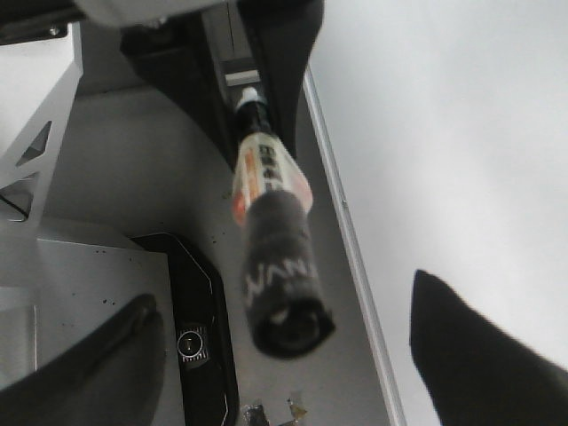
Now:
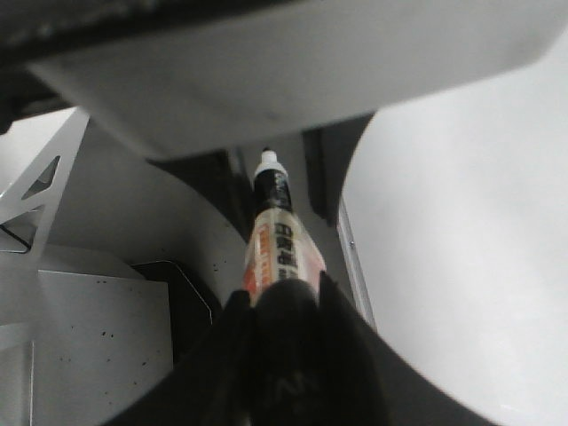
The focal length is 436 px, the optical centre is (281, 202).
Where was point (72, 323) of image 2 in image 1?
[73, 290]
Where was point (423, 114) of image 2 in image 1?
[413, 68]
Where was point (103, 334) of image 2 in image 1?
[104, 301]
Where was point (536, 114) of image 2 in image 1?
[522, 61]
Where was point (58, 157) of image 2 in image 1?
[49, 122]
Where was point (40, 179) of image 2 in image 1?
[33, 146]
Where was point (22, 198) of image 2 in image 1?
[16, 165]
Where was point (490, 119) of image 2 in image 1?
[477, 69]
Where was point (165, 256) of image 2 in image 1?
[164, 229]
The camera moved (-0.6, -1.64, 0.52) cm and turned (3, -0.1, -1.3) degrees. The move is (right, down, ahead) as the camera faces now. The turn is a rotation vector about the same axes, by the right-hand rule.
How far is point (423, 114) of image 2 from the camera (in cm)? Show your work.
In image 1: (413, 68)
Lens distortion: small
Without the rotation = (413, 68) rotated by (-3, 0.1, 1.3) degrees = (415, 96)
Disparity in y = 96 - 114 = -18 px
Pixels from centre = 96 - 202 = -106 px
Depth = (focal length × move down - pixels from centre × move ahead) / disparity = (436 × (-1.64) - (-106) × 0.52) / (-18) = (-715.04 - (-55.12)) / (-18) = -659.92 / (-18) = 36.7 cm
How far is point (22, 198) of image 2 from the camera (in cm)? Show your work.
In image 1: (16, 165)
Lens distortion: small
Without the rotation = (16, 165) rotated by (-3, 0.1, 1.3) degrees = (19, 182)
Disparity in y = 182 - 198 = -16 px
Pixels from centre = 182 - 202 = -20 px
Depth = (focal length × move down - pixels from centre × move ahead) / disparity = (436 × (-1.64) - (-20) × 0.52) / (-16) = (-715.04 - (-10.4)) / (-16) = -704.64 / (-16) = 44.0 cm
